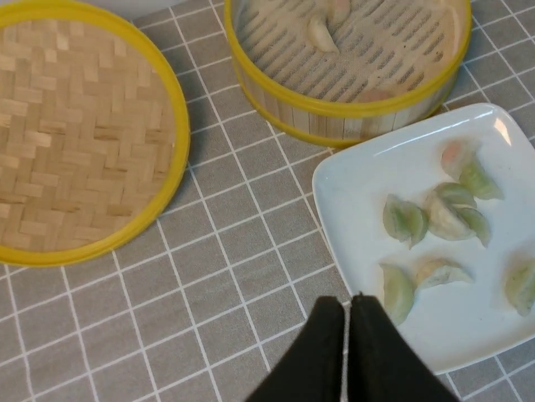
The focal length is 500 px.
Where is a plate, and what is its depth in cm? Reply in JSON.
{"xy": [462, 325], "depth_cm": 45.7}
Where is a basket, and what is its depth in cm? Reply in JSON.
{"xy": [336, 124], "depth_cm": 49.6}
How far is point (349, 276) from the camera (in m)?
0.464
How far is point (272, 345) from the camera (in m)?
0.453
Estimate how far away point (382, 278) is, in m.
0.469
